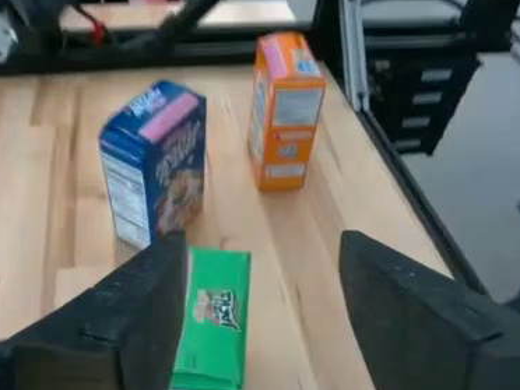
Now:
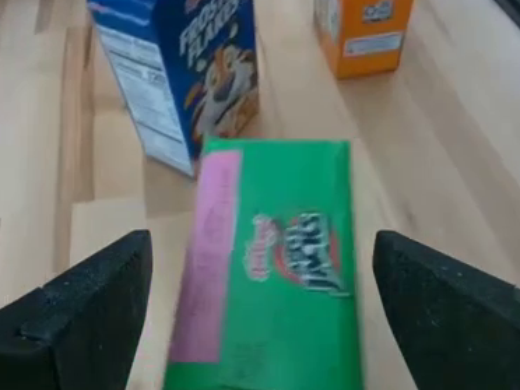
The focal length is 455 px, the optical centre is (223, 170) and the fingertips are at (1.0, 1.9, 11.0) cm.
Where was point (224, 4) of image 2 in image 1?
[186, 144]
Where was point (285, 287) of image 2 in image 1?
[211, 325]
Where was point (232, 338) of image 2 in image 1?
[184, 348]
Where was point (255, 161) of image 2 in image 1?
[201, 261]
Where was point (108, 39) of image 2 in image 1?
[108, 162]
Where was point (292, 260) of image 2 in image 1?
[215, 313]
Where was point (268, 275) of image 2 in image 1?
[203, 319]
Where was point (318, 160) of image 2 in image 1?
[233, 262]
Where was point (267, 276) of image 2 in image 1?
[203, 319]
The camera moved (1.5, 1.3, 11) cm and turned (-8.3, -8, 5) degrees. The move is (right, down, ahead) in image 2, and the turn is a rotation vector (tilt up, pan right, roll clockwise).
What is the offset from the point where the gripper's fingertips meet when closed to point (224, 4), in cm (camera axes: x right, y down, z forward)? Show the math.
Match in image 1: (186, 144)
Lens distortion: small
With the camera's turn undone = (186, 144) rotated by (8.3, 8, -5) degrees = (244, 78)
Shift in y = 78 - 4 = 74 px
Pixels from centre = 78 - 170 = -92 px
Depth = (focal length * move down - pixels from centre * move ahead) / shift = (455 * 1.3 - (-92) * 11) / 74 = (591.5 - (-1012)) / 74 = 1603.5 / 74 = 21.7 cm
Right of the camera = (x - centre x) * depth / focal length = (224 - 223) * 21.7 / 455 = 0.0 cm
Down from the camera = (y - centre y) * depth / focal length = (4 - 170) * 21.7 / 455 = -7.9 cm
Offset = (right, down, depth) - fingertips = (0.0, -7.9, 21.7) - (1.0, 1.9, 11.0) = (-1.0, -9.8, 10.7) cm
Between the fingers? no
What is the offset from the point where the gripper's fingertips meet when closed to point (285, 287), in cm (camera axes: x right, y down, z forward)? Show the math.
Match in image 1: (211, 325)
Lens distortion: small
With the camera's turn undone = (211, 325) rotated by (8.3, 8, -5) degrees = (284, 253)
Shift in y = 253 - 287 = -34 px
Pixels from centre = 253 - 170 = 83 px
Depth = (focal length * move down - pixels from centre * move ahead) / shift = (455 * 1.3 - 83 * 11) / (-34) = (591.5 - 913) / (-34) = -321.5 / (-34) = 9.5 cm
Right of the camera = (x - centre x) * depth / focal length = (285 - 223) * 9.5 / 455 = 1.3 cm
Down from the camera = (y - centre y) * depth / focal length = (287 - 170) * 9.5 / 455 = 2.4 cm
Offset = (right, down, depth) - fingertips = (1.3, 2.4, 9.5) - (1.0, 1.9, 11.0) = (0.3, 0.5, -1.5) cm
Between the fingers? yes
